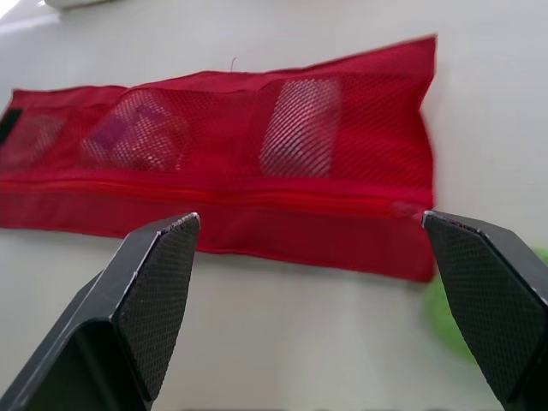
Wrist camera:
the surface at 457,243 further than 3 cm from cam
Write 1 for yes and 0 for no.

1

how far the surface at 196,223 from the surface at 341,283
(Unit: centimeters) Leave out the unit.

11.7

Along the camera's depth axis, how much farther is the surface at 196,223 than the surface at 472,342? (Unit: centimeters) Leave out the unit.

2.3

